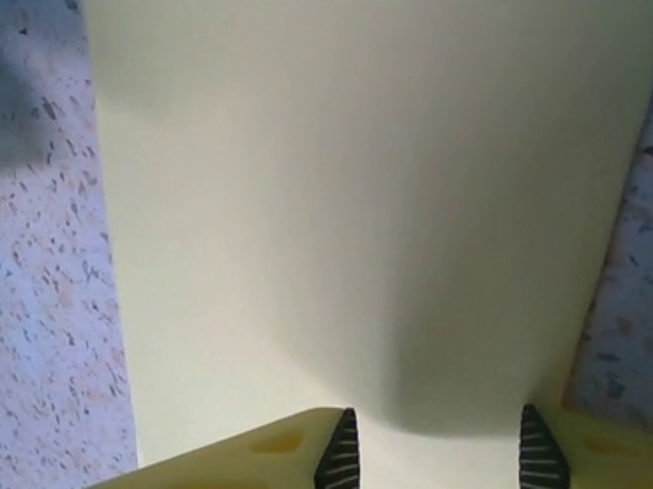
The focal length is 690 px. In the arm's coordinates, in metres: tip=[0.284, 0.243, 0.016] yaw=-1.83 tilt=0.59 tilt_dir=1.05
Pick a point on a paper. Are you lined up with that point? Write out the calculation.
Paper: at (392, 75)
Where the gripper would land: (473, 407)
Gap right in the image ≈ -0.012 m
Gap up in the image ≈ 0.048 m
Image right, in the arm's axes = (cos(yaw), sin(yaw)) = (cos(-1.83), sin(-1.83)) = (-0.256, -0.967)
Image up, in the arm's axes = (-sin(yaw), cos(yaw)) = (0.967, -0.256)
Move = gap right × image right + gap up × image up = -0.012 × (-0.256, -0.967) + 0.048 × (0.967, -0.256) = (0.049, -0.001) m
New position = tip + move = (0.284, 0.243) + (0.049, -0.001) = (0.333, 0.242) m
Length of the move = √(0.049² + (-0.001)²) = 0.049 m
Lined up (within 0.02 m)? 0.049 ≥ 0.02, so no
